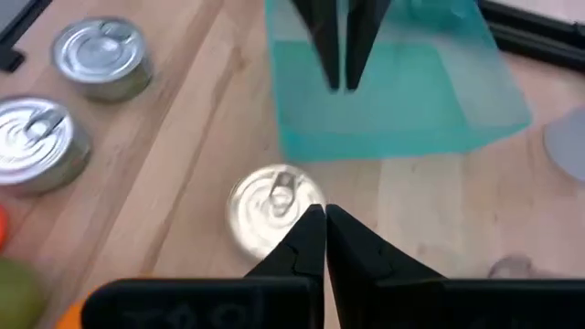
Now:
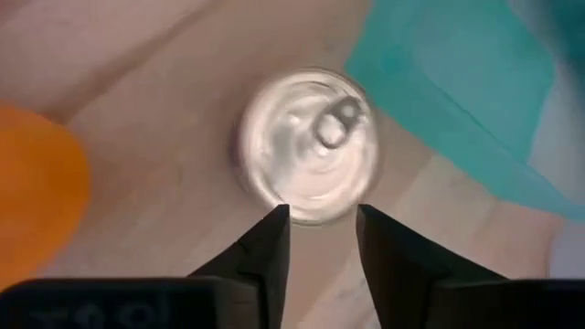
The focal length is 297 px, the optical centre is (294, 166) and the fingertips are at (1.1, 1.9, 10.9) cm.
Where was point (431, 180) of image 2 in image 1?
[392, 178]
